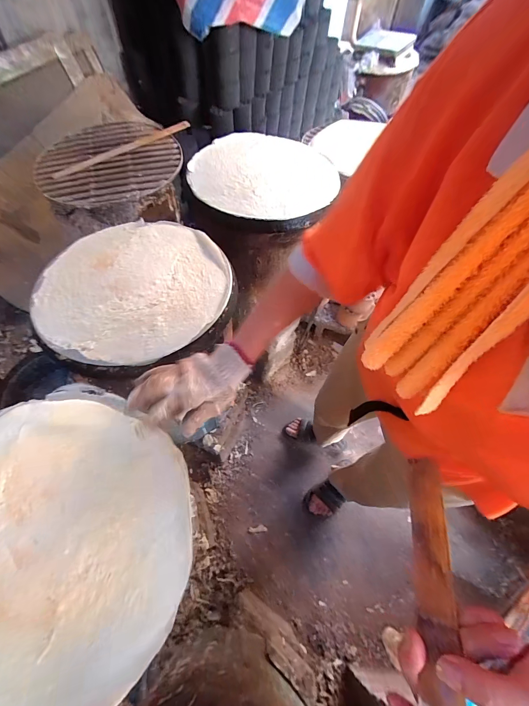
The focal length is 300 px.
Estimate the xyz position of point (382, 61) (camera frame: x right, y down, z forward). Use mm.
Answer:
(750, -1919, 2084)

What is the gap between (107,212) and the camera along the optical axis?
76.7cm

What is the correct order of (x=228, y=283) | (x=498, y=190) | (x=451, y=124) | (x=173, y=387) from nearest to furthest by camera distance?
(x=498, y=190), (x=451, y=124), (x=173, y=387), (x=228, y=283)

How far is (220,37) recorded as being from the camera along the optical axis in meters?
1.080

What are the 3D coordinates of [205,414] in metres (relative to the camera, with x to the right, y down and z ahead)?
(-0.084, 0.083, 0.403)

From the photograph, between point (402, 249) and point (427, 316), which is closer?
point (427, 316)

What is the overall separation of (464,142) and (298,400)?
3.864ft

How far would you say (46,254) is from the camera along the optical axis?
136.0 centimetres

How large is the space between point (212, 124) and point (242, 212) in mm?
1066

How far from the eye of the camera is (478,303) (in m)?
0.201

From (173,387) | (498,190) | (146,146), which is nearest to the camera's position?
(498,190)

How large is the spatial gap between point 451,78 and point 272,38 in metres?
1.401

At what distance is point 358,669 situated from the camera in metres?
0.878

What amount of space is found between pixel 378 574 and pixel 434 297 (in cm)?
116.8

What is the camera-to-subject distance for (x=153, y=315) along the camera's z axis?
0.518 m

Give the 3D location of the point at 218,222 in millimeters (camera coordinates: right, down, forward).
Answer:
(-118, -308, 712)

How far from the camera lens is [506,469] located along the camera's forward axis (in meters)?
0.284

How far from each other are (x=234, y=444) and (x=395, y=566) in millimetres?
669

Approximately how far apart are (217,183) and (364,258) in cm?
53.9

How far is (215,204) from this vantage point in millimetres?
671

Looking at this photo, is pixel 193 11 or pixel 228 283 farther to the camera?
pixel 193 11

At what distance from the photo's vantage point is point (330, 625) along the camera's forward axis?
959mm

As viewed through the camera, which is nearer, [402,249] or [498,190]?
[498,190]
